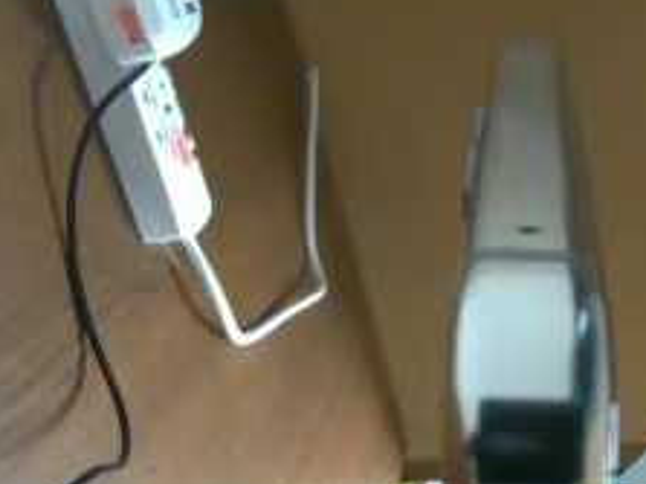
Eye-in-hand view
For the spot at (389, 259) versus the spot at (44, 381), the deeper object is the spot at (389, 259).
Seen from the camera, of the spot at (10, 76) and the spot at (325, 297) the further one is the spot at (325, 297).
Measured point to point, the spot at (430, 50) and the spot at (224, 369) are 39.5 cm apart.
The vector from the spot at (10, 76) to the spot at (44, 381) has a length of 14.5 cm.
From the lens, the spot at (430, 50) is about 89.6 cm away.
